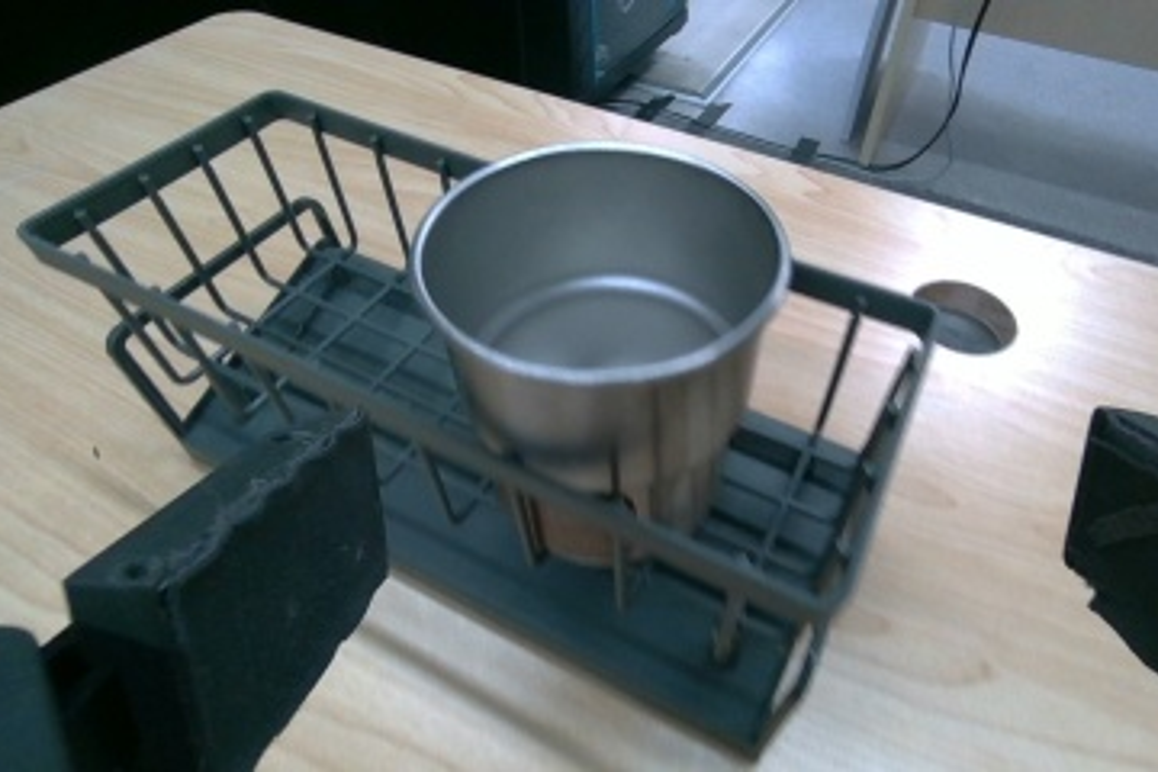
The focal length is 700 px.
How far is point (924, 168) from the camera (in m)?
1.635
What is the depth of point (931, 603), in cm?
23.4
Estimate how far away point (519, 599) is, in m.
0.215
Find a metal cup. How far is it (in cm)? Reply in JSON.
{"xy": [603, 252], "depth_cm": 19.0}
